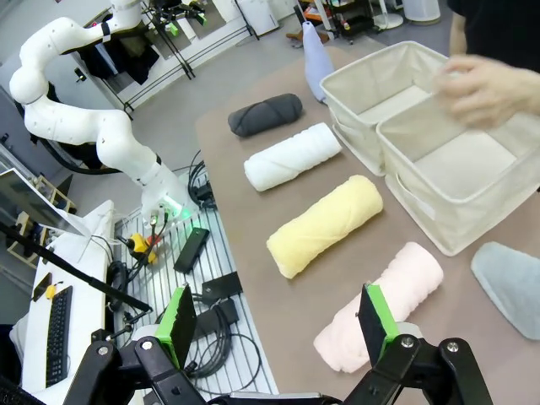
[request] What gripper opening do I need for the yellow roll at pixel [342, 211]? A rough figure will do.
[reply] That'd be about 8 centimetres.
[request] Need the yellow roll at pixel [342, 211]'s length. A rough figure will do.
[reply] 22 centimetres end to end.
[request] What's the straight distance from the yellow roll at pixel [342, 211] over to the pink roll at pixel [413, 274]? A rough figure will do.
[reply] About 17 centimetres apart.
[request] distance camera the yellow roll at pixel [342, 211]
A rough figure will do.
[reply] Roughly 52 centimetres from the viewpoint.
